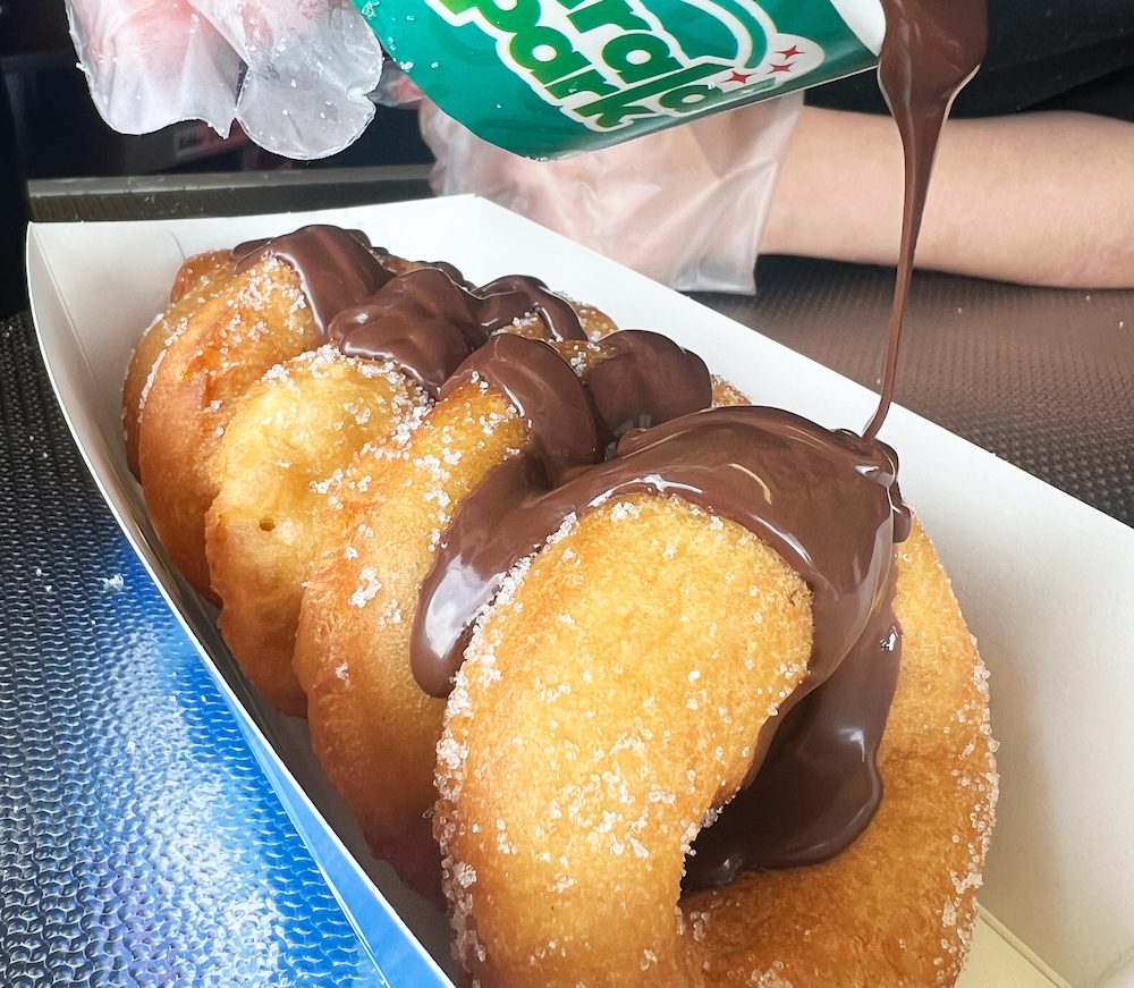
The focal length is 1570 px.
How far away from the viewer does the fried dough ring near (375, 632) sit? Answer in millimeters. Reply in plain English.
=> Somewhere near 226 mm.
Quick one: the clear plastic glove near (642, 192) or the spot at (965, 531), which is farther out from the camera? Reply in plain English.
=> That would be the clear plastic glove near (642, 192).
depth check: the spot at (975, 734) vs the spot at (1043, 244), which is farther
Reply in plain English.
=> My answer is the spot at (1043, 244).
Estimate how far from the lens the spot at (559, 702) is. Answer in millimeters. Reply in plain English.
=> That's 201 mm.
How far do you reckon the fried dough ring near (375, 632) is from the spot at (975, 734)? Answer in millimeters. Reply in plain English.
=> Around 92 mm.
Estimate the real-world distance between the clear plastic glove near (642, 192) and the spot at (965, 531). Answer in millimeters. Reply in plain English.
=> Looks like 183 mm.
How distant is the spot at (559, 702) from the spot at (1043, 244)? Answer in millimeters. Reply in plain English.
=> I'd say 304 mm.
